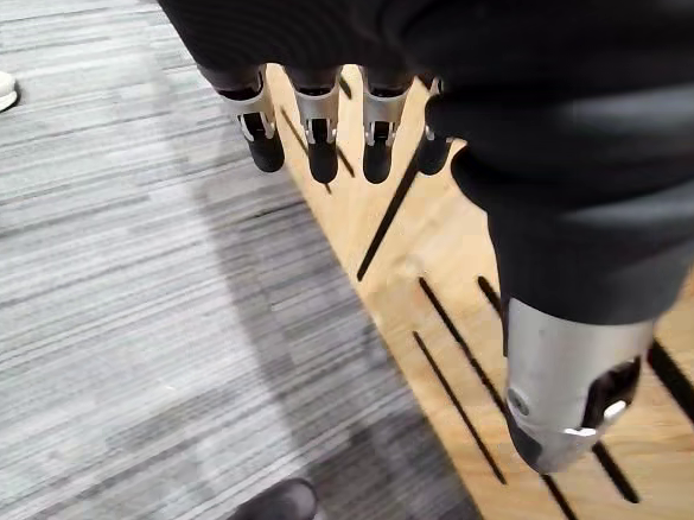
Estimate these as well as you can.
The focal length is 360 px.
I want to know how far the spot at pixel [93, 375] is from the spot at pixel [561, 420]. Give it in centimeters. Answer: 59.3 centimeters
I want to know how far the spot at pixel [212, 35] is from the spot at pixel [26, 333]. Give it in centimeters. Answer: 61.9 centimeters
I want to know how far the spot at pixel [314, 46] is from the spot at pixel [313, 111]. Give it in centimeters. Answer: 7.5 centimeters
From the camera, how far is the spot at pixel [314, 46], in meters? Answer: 0.076 meters
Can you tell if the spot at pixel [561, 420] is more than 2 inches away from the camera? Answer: yep
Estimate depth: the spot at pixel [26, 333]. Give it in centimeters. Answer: 50.9 centimeters
